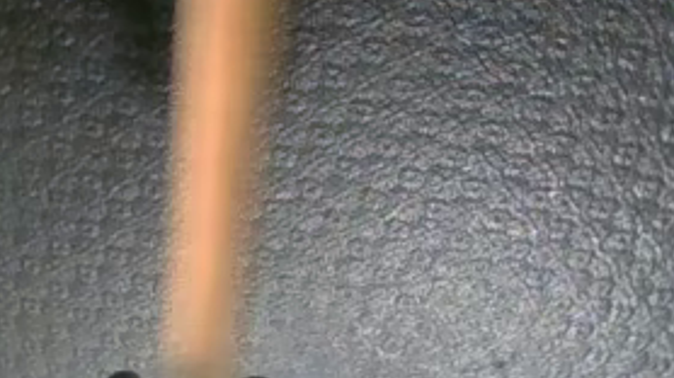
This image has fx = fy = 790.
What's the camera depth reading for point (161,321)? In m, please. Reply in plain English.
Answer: From the lens, point (161,321) is about 0.135 m away.
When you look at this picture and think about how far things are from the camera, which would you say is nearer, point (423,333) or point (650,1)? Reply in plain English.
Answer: Depth-wise, of point (423,333) and point (650,1), the nearer is point (650,1).
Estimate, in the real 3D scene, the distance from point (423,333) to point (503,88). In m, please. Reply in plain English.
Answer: The straight-line distance between point (423,333) and point (503,88) is 0.046 m.
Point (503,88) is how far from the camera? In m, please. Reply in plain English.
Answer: From the lens, point (503,88) is about 0.113 m away.
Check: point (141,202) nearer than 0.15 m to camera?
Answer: yes
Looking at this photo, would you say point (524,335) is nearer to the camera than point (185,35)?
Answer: no
